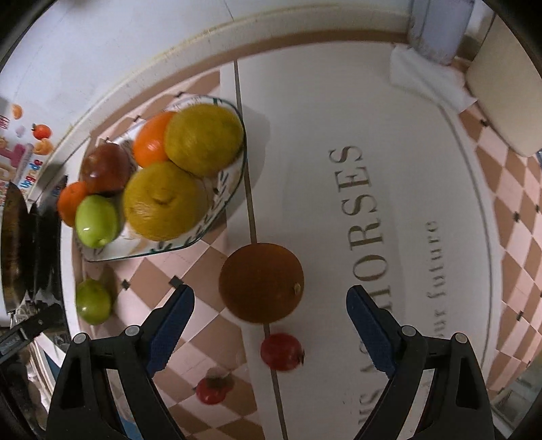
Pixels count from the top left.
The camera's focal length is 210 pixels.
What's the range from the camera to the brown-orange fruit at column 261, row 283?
11.8 cm
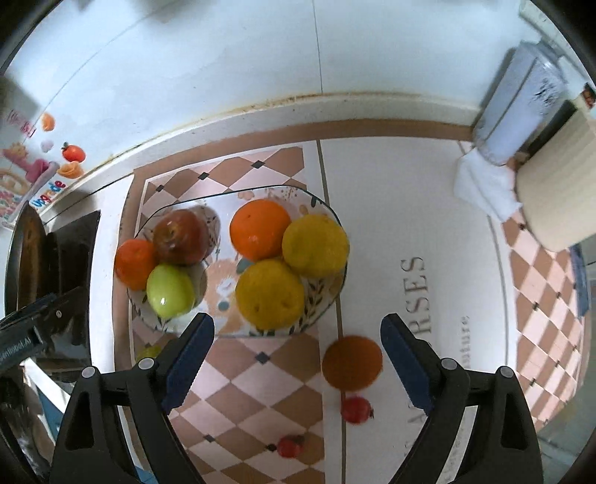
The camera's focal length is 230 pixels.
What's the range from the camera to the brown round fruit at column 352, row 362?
17.7 cm
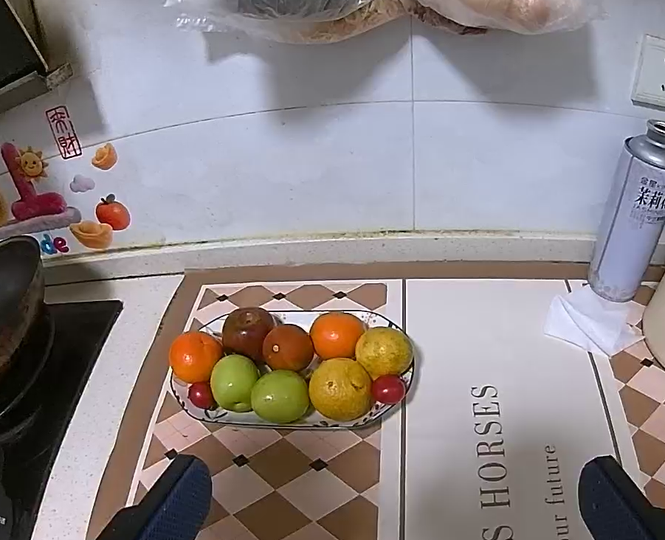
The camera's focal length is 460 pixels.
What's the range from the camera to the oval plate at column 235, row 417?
46.6 cm
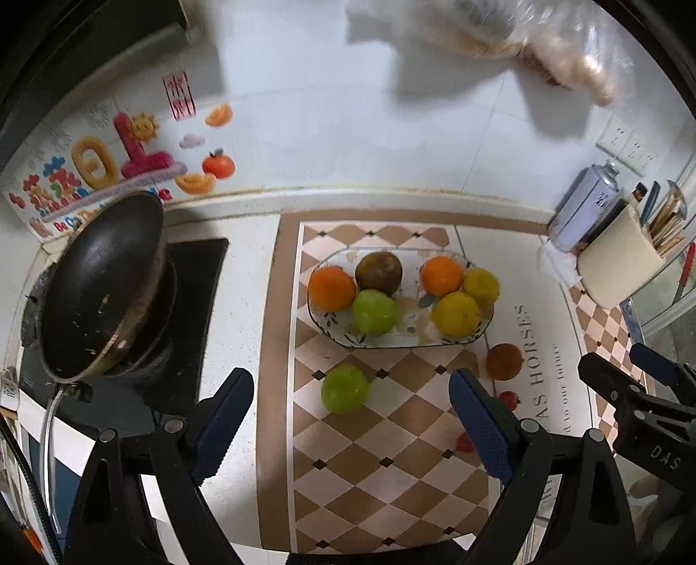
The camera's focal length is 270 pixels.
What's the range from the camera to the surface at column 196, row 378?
32.6 cm
